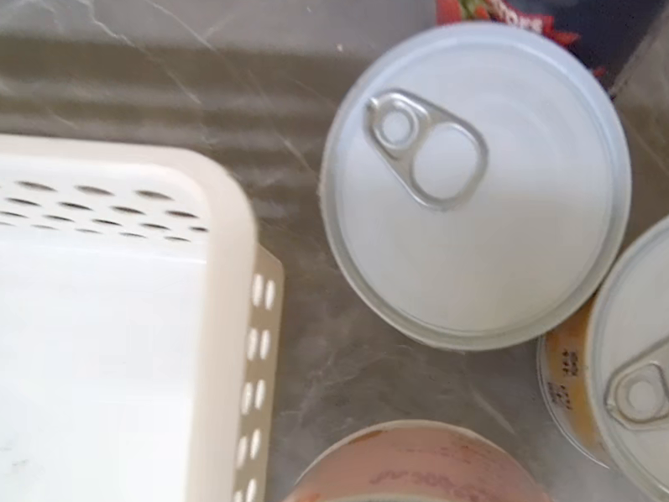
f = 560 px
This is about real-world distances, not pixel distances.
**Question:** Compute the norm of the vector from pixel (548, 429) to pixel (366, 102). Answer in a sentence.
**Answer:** The distance is about 4.7 in.

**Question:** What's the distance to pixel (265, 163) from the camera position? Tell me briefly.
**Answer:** Around 8.6 in.

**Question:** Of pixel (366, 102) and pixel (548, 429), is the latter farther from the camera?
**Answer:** yes

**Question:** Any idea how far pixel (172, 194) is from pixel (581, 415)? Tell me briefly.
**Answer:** Somewhere around 4.6 in.

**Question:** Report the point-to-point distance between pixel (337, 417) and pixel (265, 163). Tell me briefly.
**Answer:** Around 3.6 in, point to point.

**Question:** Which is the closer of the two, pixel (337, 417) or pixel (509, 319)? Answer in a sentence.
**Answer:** That would be pixel (509, 319).

